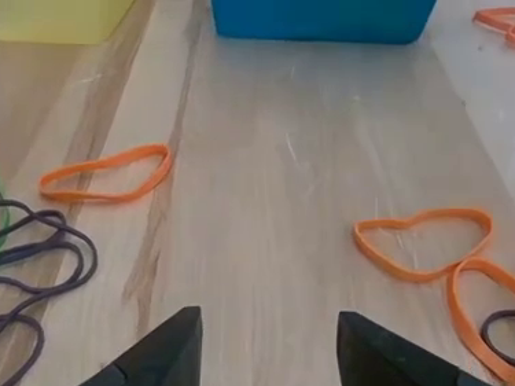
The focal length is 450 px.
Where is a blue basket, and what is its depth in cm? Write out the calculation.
Location: (368, 21)
Endpoints: (216, 21), (426, 21)
Size in pixels = 426 - 216 = 210 px
True size ≈ 16.3 cm
Distance from the camera = focal length × true size / size in pixels = 450 × 16.3 / 210 = 34.9 cm
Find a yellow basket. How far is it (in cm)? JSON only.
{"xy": [84, 26], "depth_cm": 35.5}
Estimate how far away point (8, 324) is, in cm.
19.7
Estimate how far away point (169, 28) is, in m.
0.383
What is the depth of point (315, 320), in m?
0.195
